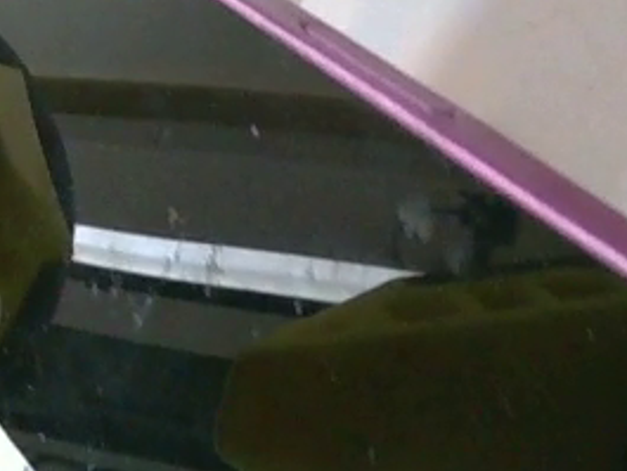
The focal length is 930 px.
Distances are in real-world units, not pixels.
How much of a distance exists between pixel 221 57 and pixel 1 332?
0.191 feet

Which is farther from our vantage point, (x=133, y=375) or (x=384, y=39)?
(x=384, y=39)

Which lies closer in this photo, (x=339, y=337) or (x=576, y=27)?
(x=339, y=337)

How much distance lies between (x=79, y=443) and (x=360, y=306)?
51mm

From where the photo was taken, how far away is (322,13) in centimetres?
55.1

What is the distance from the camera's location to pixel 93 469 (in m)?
0.110

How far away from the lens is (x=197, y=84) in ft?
0.281

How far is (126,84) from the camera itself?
3.67 inches

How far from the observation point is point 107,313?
10.3cm

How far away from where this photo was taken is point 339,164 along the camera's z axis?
7.5 cm

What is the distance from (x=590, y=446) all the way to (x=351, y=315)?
0.86 inches

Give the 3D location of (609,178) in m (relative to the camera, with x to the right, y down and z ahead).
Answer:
(0.096, -0.019, 0.298)

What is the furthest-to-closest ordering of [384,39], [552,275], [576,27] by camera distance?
1. [384,39]
2. [576,27]
3. [552,275]

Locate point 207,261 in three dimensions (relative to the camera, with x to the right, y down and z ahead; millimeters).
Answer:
(-10, 2, 89)

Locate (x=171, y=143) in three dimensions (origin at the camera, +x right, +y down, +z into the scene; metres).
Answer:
(-0.014, -0.009, 0.090)

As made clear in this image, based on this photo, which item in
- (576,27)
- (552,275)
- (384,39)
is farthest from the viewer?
(384,39)

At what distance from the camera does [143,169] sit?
0.094 meters

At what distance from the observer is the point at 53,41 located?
0.334ft

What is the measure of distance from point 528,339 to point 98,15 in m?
0.057

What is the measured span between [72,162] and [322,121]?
3.9cm

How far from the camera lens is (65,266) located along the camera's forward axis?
0.108 meters

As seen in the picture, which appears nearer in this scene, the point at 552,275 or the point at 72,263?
the point at 552,275
